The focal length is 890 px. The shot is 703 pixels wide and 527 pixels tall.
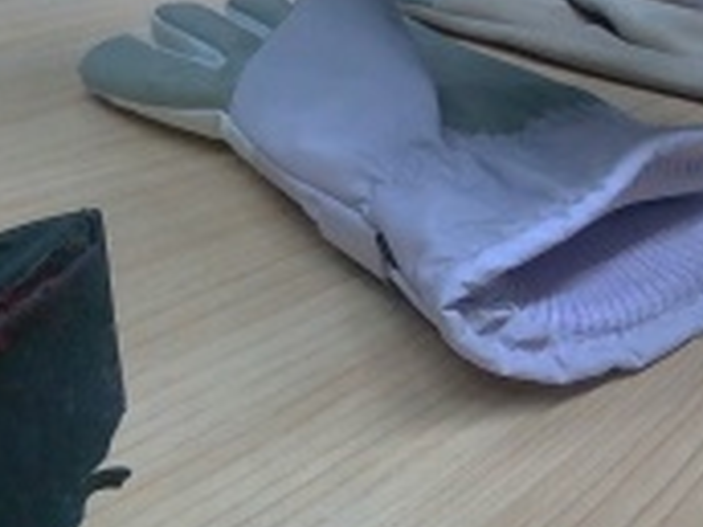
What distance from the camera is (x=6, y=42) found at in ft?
1.305

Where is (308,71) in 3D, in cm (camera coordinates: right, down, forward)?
(-1.2, -5.6, 25.7)

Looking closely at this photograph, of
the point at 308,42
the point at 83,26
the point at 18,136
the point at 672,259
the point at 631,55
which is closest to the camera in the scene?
the point at 672,259

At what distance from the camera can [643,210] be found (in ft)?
0.694

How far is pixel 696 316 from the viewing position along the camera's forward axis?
0.679ft

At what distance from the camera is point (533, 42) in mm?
363

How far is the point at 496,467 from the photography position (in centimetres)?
17.7

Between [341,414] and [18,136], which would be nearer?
[341,414]

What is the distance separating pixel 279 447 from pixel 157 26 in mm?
217

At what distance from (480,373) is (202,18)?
0.657ft

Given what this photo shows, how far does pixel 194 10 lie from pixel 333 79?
12.2 centimetres

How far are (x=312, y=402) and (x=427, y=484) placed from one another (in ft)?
0.111

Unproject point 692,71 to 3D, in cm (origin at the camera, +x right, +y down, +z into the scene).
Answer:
(13.4, -7.5, 33.1)

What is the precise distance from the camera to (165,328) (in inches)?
8.71

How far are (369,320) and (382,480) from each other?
0.171ft

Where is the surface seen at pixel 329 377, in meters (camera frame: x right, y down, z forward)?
(-0.004, 0.025, 0.203)

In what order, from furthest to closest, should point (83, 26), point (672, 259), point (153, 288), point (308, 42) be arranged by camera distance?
point (83, 26) → point (308, 42) → point (153, 288) → point (672, 259)

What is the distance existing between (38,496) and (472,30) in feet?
1.091

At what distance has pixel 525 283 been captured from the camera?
0.625 ft

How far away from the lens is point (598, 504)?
0.167m

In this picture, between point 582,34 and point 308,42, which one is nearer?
point 308,42

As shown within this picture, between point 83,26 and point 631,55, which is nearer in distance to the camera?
point 631,55

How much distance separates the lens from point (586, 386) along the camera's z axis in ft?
0.643
